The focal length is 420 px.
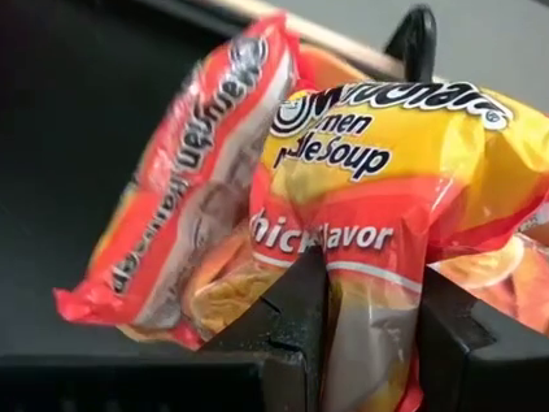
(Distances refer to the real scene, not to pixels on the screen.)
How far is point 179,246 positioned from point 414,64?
194mm

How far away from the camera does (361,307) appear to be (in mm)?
79

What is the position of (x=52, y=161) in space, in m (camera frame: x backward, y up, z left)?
(-0.262, 0.026, 0.128)

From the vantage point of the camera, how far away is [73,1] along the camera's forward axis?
0.281m

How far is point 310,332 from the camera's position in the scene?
67 mm

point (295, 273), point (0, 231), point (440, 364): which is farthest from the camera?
point (0, 231)

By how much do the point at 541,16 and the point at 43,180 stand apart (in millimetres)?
1564

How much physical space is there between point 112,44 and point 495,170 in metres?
0.263

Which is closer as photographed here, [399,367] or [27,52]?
[399,367]

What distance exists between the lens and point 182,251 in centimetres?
15.1

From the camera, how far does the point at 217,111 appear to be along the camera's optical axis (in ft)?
0.497

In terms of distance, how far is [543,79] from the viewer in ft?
4.063

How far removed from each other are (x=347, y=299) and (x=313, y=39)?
23.2cm

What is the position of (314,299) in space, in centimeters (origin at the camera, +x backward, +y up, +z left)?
(-7.6, -1.7, -0.7)

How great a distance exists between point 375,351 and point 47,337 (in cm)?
22.0

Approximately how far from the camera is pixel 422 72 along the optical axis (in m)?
0.254

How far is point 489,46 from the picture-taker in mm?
1251

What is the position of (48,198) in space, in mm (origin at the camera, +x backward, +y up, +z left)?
(-258, 5, 128)

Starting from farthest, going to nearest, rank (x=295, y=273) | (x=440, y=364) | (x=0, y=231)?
1. (x=0, y=231)
2. (x=295, y=273)
3. (x=440, y=364)

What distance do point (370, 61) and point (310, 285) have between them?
22.7 centimetres

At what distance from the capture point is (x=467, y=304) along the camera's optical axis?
7.0 cm

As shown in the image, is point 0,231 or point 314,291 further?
point 0,231

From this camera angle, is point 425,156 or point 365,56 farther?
point 365,56
